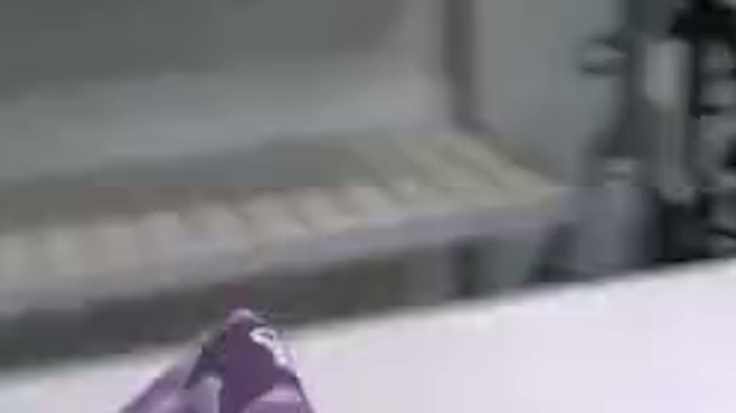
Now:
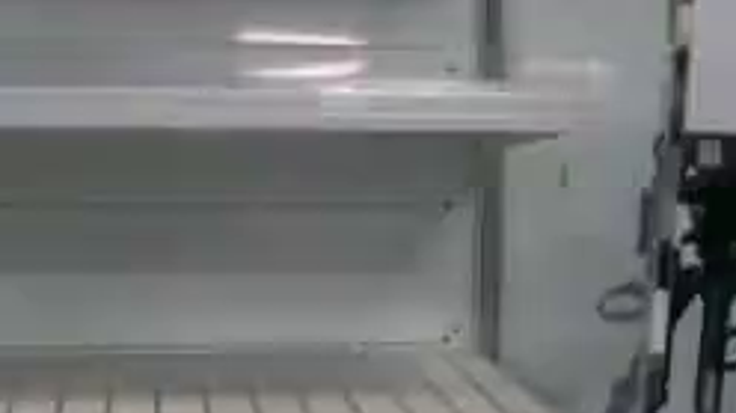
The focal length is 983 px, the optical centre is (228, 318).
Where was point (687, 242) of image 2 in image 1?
out of view
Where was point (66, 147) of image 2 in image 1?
out of view
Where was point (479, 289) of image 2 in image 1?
[448, 59]
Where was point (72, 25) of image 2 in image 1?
out of view
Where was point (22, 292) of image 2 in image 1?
out of view
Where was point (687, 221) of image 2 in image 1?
out of view
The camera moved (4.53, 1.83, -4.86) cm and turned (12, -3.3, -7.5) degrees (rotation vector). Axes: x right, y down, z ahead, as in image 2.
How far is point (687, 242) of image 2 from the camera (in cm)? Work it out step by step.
Same point in image 1: out of view, so can't triangulate
Depth by eye: about 127.9 cm
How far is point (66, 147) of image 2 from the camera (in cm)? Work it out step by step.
Same point in image 1: out of view, so can't triangulate
Depth by eye: about 136.5 cm
